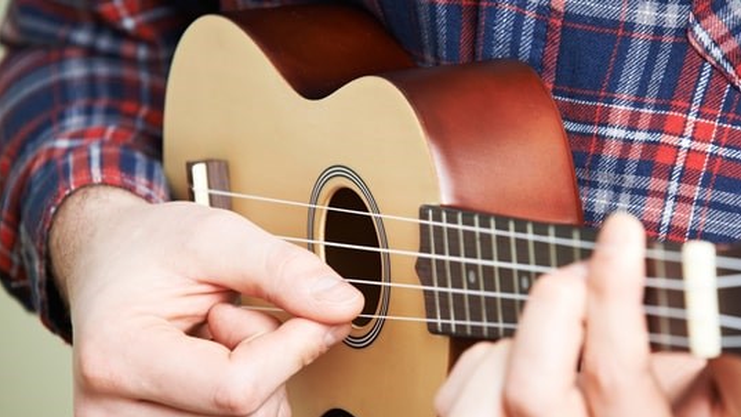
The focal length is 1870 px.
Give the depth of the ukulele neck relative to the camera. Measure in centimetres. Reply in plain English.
Looks like 61.3 cm.
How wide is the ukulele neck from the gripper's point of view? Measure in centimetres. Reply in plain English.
I'd say 3.9 cm.
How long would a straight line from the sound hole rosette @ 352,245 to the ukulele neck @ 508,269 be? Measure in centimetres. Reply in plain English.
Somewhere around 11.1 cm.
